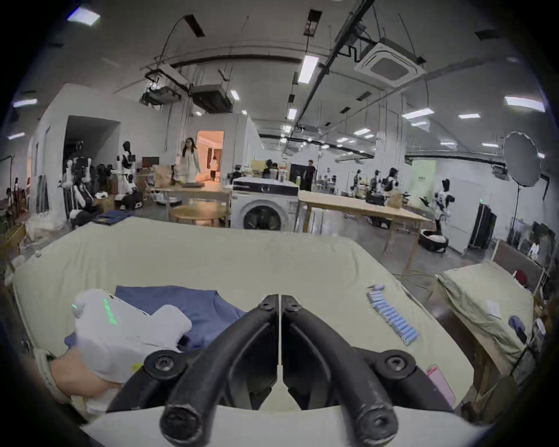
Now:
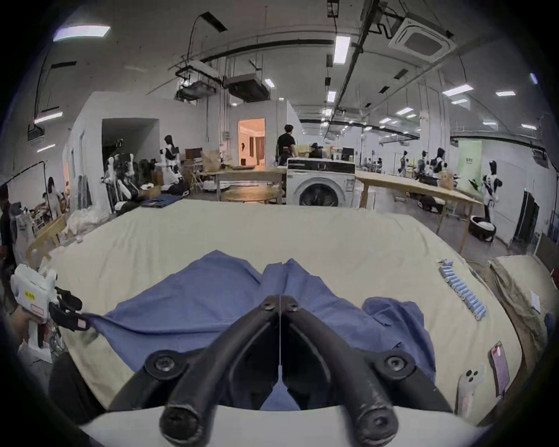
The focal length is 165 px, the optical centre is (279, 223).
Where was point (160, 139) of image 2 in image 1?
[119, 145]
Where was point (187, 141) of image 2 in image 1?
[146, 148]
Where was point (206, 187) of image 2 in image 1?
[158, 200]
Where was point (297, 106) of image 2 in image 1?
[258, 121]
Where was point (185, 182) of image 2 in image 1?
[139, 193]
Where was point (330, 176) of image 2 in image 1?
[273, 199]
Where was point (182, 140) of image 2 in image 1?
[141, 146]
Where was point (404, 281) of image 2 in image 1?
[324, 308]
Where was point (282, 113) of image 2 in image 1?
[242, 127]
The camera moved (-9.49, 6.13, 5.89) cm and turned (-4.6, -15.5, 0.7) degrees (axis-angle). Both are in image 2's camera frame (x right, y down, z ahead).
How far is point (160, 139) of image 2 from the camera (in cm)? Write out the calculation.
Match in image 1: (119, 145)
Lens distortion: too large to triangulate
Estimated depth ≈ 361.4 cm
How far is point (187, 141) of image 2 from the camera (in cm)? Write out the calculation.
Match in image 1: (146, 148)
Lens distortion: too large to triangulate
Estimated depth ≈ 466.3 cm
